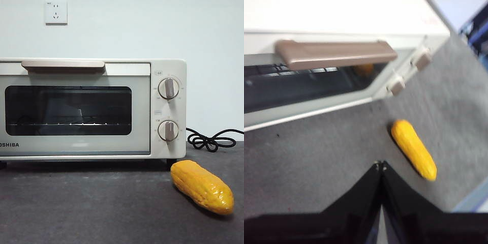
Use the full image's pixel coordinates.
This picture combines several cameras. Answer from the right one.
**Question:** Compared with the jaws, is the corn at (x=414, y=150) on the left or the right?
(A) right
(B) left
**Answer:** A

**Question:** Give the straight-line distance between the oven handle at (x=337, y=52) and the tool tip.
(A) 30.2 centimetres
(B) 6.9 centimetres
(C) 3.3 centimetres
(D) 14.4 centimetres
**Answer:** D

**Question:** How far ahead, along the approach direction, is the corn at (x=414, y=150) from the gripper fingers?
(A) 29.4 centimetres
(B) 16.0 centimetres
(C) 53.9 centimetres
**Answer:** A

